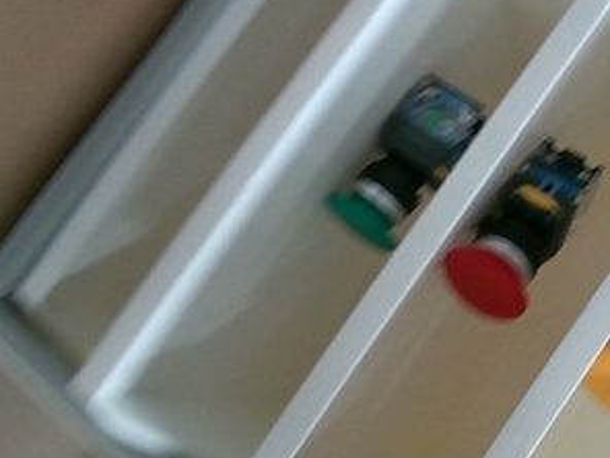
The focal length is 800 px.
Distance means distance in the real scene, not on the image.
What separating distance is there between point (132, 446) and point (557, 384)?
158mm

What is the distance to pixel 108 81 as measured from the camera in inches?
13.87

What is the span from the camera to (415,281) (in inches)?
10.60

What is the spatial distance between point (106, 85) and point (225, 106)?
0.054 meters

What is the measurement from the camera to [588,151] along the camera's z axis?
1.146 ft

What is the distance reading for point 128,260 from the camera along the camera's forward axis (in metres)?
0.342

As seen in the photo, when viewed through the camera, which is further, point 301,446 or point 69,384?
point 69,384

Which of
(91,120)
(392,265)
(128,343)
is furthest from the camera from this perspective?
(91,120)

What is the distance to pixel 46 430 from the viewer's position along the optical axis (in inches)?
18.94

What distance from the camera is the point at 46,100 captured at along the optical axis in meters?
0.333

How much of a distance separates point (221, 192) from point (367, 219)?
0.079 m

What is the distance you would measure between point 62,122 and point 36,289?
0.070 m

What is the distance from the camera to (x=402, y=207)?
34.7cm

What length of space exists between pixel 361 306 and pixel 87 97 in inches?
6.17

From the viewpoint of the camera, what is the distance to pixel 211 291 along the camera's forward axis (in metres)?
0.321

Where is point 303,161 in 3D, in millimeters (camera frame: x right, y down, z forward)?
(0, -26, 315)

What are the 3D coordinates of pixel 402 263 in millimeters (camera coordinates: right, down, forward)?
(34, 11, 269)

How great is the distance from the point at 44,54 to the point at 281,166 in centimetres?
10.2

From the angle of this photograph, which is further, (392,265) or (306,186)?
(306,186)

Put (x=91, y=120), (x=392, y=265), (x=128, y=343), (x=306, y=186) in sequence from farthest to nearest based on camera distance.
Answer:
(x=91, y=120) > (x=306, y=186) > (x=128, y=343) > (x=392, y=265)

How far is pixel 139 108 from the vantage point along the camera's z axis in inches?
13.53

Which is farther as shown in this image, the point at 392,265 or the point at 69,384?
the point at 69,384

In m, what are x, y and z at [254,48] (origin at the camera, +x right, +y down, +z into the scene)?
(-0.020, -0.075, 0.336)
